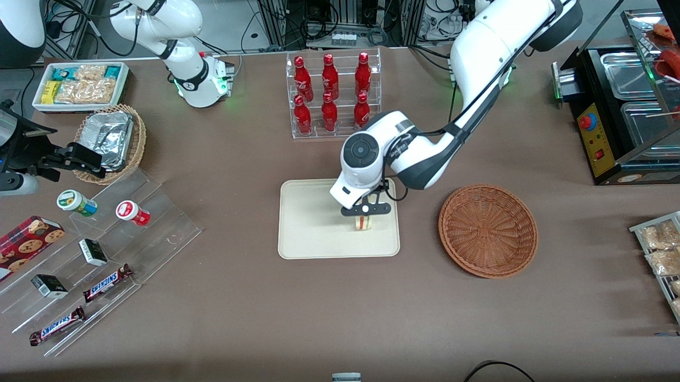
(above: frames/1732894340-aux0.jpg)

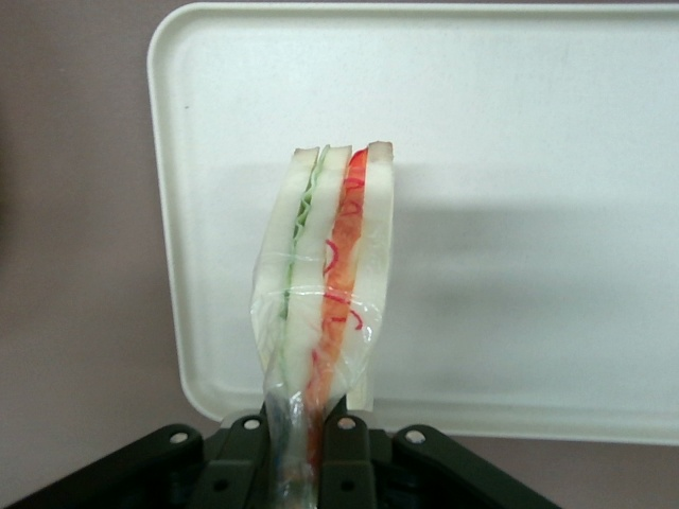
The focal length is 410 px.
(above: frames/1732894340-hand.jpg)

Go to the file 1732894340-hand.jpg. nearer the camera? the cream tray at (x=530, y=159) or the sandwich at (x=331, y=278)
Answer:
The sandwich
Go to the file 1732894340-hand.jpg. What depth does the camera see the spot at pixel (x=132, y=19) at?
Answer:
23.3 centimeters
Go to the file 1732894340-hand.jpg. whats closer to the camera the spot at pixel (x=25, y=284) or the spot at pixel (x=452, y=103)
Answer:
The spot at pixel (x=452, y=103)
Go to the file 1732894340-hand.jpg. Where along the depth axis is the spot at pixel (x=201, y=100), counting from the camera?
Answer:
24.2 centimeters
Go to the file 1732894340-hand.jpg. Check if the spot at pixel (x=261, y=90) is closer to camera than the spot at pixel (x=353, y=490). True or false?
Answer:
False
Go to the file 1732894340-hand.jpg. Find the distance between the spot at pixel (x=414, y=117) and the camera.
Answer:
23.9 centimeters
